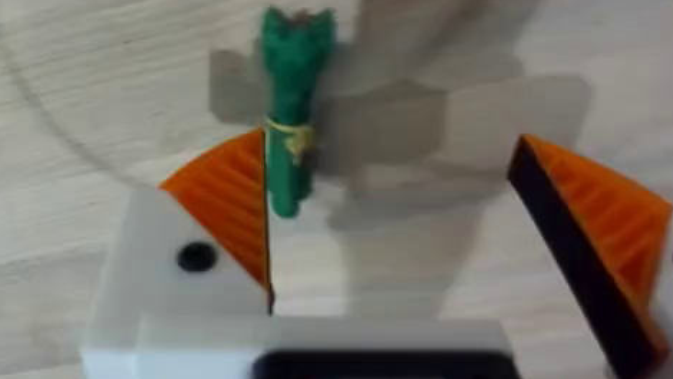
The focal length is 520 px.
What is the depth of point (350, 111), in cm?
27.0
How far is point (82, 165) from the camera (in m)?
0.30
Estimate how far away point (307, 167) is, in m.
0.27
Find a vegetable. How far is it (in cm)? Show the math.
Location: (292, 105)
Edge pixels: (297, 13), (297, 211)
Apparent size = 211 − 13 = 198 px
True size ≈ 9.8 cm
Depth = focal length × true size / apparent size = 520 × 9.8 / 198 = 25.7 cm
